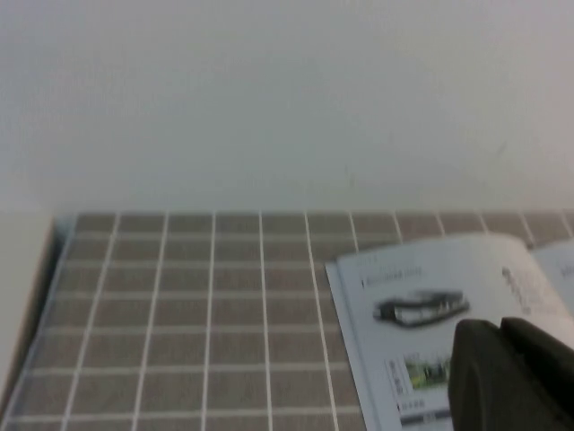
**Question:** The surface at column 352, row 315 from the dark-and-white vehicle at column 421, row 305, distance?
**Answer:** As the crow flies, the surface at column 352, row 315 to the dark-and-white vehicle at column 421, row 305 is 6.3 cm.

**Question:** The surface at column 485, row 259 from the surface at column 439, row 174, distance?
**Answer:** As the crow flies, the surface at column 485, row 259 to the surface at column 439, row 174 is 10.2 cm.

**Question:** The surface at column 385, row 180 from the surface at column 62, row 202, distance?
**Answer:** As the crow flies, the surface at column 385, row 180 to the surface at column 62, row 202 is 33.2 cm.

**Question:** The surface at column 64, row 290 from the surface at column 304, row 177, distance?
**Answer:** As the crow flies, the surface at column 64, row 290 to the surface at column 304, row 177 is 25.4 cm.

